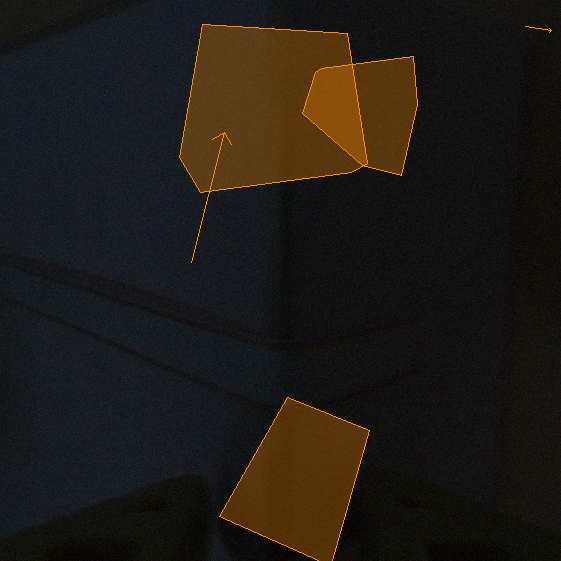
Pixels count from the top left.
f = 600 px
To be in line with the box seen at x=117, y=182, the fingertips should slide 2.9 cm left.
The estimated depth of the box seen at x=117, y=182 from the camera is 10.4 cm.
